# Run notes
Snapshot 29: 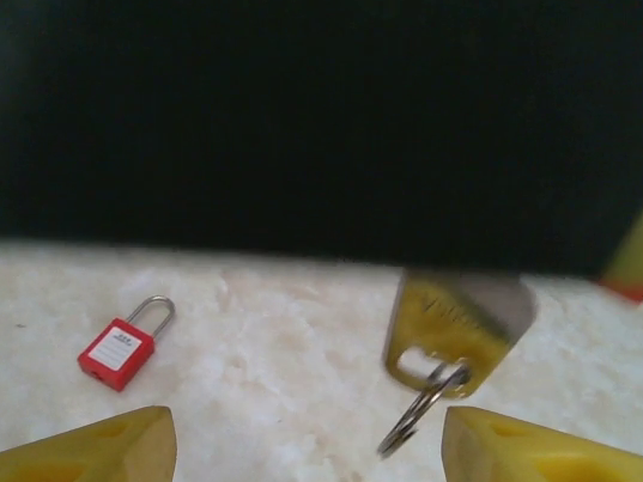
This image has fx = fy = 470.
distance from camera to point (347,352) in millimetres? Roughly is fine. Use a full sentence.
The depth at point (347,352) is 422 mm.
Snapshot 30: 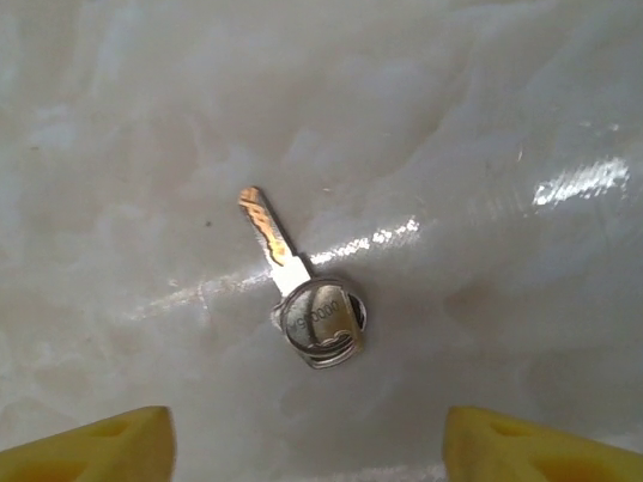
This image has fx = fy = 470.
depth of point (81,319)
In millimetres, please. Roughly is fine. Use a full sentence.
The distance between the camera and point (81,319) comes out to 150 mm.
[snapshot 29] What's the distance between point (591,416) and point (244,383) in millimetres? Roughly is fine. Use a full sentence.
The distance of point (591,416) from point (244,383) is about 312 mm.
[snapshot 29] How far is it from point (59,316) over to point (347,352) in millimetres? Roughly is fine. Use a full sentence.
The vector from point (59,316) to point (347,352) has a length of 251 mm.
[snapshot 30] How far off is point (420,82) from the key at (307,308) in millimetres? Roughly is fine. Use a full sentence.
Going straight from the key at (307,308) to point (420,82) covers 64 mm.
